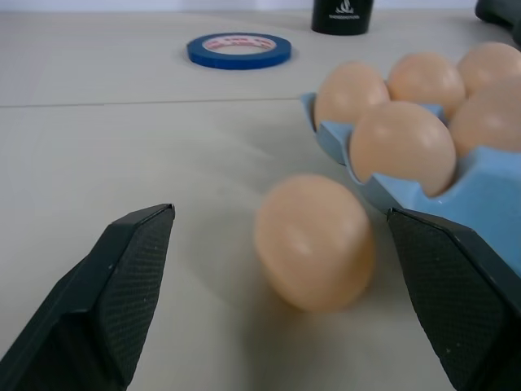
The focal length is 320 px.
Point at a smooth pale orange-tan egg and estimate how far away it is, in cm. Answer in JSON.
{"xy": [313, 234], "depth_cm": 9.8}
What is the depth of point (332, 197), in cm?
10.6
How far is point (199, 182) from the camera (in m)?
0.170
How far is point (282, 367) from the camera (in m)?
0.098
